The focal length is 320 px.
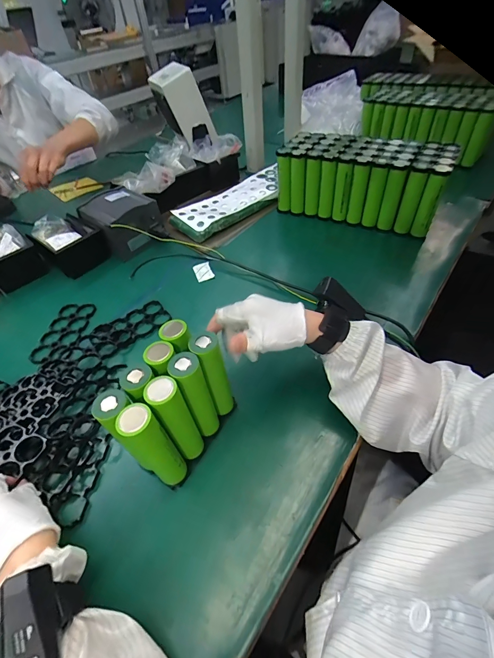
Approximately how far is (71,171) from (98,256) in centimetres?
66.1

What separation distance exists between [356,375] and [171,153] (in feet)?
2.51

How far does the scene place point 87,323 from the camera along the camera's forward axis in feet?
1.93

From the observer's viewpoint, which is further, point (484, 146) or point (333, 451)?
point (484, 146)

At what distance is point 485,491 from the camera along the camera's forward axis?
0.25 m

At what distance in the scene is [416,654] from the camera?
21.5 centimetres

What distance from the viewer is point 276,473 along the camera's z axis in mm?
378

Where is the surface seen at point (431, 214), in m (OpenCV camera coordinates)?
(0.333, -0.207, 0.580)

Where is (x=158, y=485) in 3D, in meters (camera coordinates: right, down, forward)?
(-0.108, 0.189, 0.388)

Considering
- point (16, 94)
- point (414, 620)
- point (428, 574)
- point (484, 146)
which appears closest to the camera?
point (414, 620)

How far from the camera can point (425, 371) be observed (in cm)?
39.1

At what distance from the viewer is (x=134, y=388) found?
321 millimetres

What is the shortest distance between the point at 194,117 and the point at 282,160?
39.0 centimetres

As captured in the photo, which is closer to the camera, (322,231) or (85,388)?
(85,388)

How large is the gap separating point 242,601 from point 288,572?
51mm

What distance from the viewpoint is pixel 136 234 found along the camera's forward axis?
26.79 inches

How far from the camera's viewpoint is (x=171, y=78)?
2.700 ft

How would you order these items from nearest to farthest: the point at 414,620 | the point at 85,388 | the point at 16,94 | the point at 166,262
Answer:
1. the point at 414,620
2. the point at 85,388
3. the point at 166,262
4. the point at 16,94

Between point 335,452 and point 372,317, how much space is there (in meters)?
0.23

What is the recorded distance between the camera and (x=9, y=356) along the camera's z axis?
1.906 ft

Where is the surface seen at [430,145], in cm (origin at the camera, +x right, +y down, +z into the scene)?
(31.8, -31.8, 55.5)

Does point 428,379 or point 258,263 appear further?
point 258,263

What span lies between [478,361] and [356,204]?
0.51 meters
